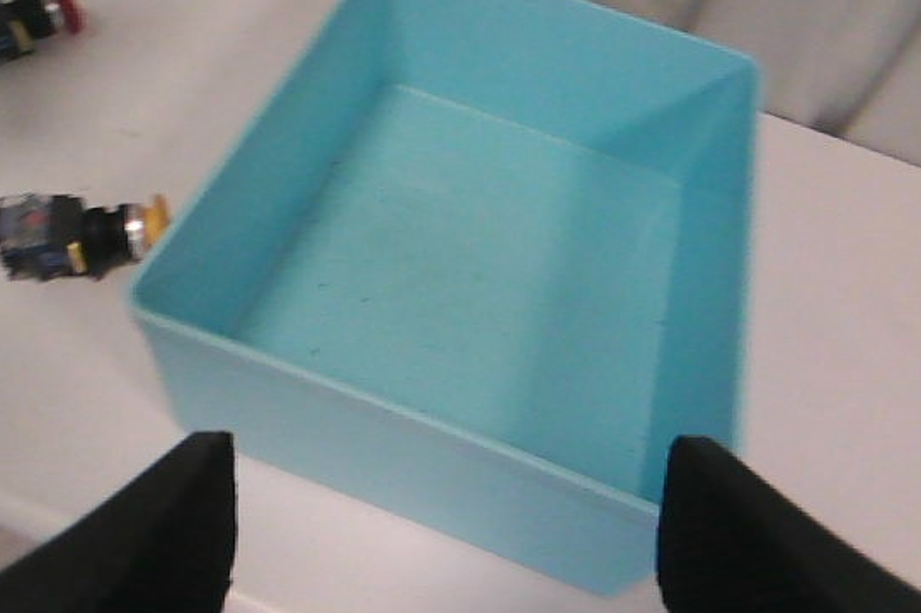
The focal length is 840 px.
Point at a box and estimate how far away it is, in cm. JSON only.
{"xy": [450, 295], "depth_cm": 46.8}
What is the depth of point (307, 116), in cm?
44.3
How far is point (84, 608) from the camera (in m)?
0.071
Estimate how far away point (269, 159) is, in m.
0.408
